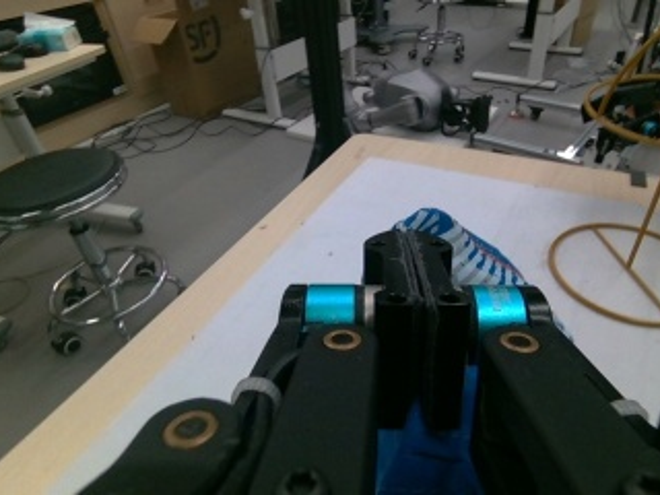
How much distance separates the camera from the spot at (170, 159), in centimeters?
215.9 centimeters
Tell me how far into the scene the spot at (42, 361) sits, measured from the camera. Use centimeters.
126.6 centimeters
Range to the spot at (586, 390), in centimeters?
5.8 centimeters
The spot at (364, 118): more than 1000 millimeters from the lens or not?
Yes
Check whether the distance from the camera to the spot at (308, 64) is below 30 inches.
No
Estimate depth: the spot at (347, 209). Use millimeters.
591 millimeters
